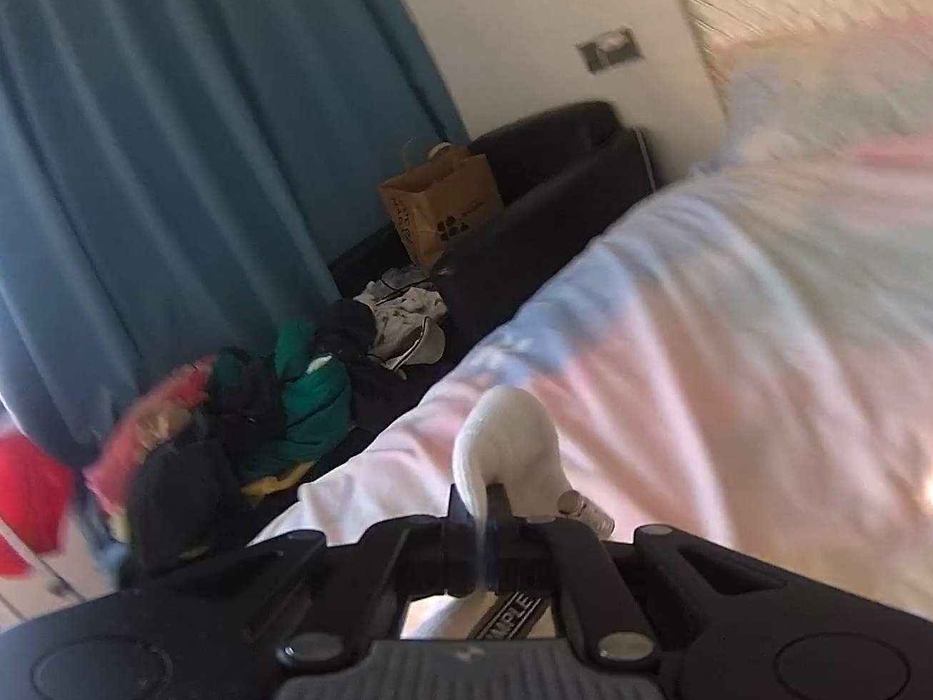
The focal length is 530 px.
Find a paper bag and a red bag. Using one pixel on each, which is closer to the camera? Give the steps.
Paper bag: at (441, 199), depth ~ 126.3 cm
Red bag: at (24, 484), depth ~ 77.1 cm
Comparison: 77.1 < 126.3
Answer: red bag
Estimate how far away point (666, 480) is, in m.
0.306
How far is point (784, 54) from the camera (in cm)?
65.6
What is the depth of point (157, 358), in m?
1.159
